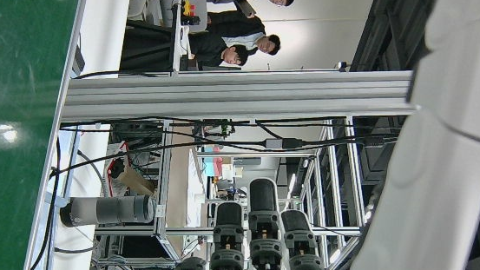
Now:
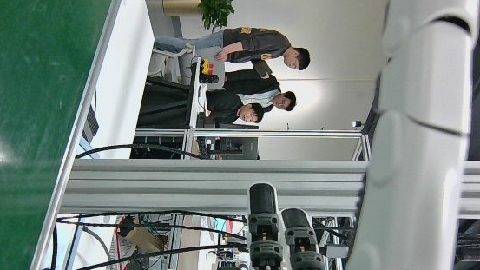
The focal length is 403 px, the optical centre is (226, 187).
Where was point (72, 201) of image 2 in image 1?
[71, 112]
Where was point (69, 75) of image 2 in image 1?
[63, 7]
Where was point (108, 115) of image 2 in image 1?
[92, 53]
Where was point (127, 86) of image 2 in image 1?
[108, 26]
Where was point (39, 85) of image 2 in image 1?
[45, 13]
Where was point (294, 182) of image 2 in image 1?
[240, 91]
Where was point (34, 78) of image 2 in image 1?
[41, 7]
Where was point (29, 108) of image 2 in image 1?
[40, 29]
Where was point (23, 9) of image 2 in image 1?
out of view
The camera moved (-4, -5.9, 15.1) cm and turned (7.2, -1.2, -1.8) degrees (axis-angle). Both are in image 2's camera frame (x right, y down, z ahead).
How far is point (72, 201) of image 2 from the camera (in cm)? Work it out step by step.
Same point in image 1: (71, 112)
Lens distortion: small
With the camera's turn undone = (71, 112) rotated by (-7.2, 1.2, 1.8) degrees = (85, 159)
Disparity in y = 159 - 201 = -42 px
Pixels from centre = 159 - 187 = -28 px
Depth = (focal length * move down - pixels from centre * move ahead) / disparity = (403 * (-5.9) - (-28) * 15.1) / (-42) = (-2377.7 - (-422.8)) / (-42) = -1954.9 / (-42) = 46.5 cm
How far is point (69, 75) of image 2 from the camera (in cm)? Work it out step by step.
Same point in image 1: (63, 7)
Lens distortion: small
With the camera's turn undone = (63, 7) rotated by (-7.2, 1.2, 1.8) degrees = (85, 61)
Disparity in x = 85 - 69 = 16 px
Pixels from centre = 85 - 226 = -141 px
Depth = (focal length * move right - pixels from centre * move ahead) / disparity = (403 * (-4) - (-141) * 15.1) / 16 = (-1612 - (-2129.1)) / 16 = 517.1 / 16 = 32.3 cm
